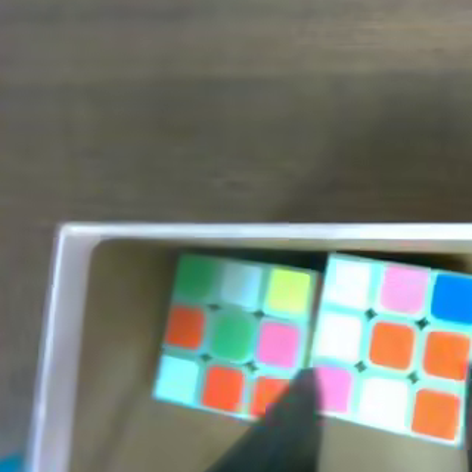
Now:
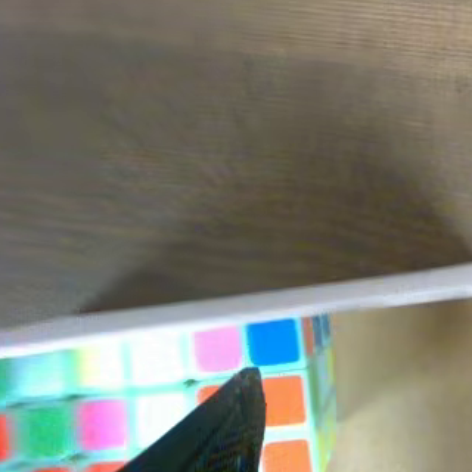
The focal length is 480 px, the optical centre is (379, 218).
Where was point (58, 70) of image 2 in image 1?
[179, 106]
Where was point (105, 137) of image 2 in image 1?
[219, 157]
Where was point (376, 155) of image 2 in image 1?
[456, 147]
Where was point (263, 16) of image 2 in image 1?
[345, 41]
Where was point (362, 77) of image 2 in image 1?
[436, 81]
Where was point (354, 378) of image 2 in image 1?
hidden
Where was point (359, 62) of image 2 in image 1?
[432, 68]
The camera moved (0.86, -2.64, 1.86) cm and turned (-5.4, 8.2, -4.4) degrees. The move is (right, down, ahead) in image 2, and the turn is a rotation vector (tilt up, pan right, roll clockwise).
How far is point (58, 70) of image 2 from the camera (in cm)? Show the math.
In image 1: (179, 106)
Lens distortion: small
Corrected for the turn = (179, 106) rotated by (5.4, -8.2, 4.4) degrees = (97, 27)
Disparity in y = 27 - 70 = -43 px
Pixels from centre = 27 - 218 = -191 px
Depth = (focal length · move down - pixels from centre · move ahead) / disparity = (480 · (-2.64) - (-191) · 1.86) / (-43) = (-1267.2 - (-355.26)) / (-43) = -911.94 / (-43) = 21.2 cm
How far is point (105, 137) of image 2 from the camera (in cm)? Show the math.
In image 1: (219, 157)
Lens distortion: small
Corrected for the turn = (219, 157) rotated by (5.4, -8.2, 4.4) degrees = (142, 89)
Disparity in y = 89 - 137 = -48 px
Pixels from centre = 89 - 218 = -129 px
Depth = (focal length · move down - pixels from centre · move ahead) / disparity = (480 · (-2.64) - (-129) · 1.86) / (-48) = (-1267.2 - (-239.94)) / (-48) = -1027.26 / (-48) = 21.4 cm
